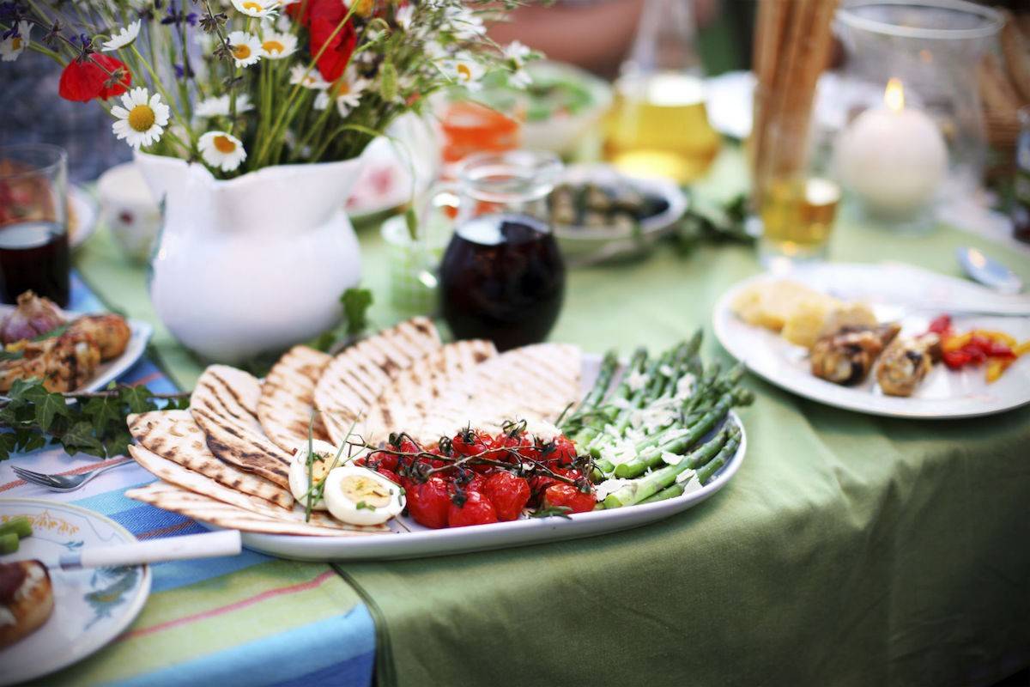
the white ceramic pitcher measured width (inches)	6
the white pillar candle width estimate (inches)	4
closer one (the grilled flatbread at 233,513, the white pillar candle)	grilled flatbread
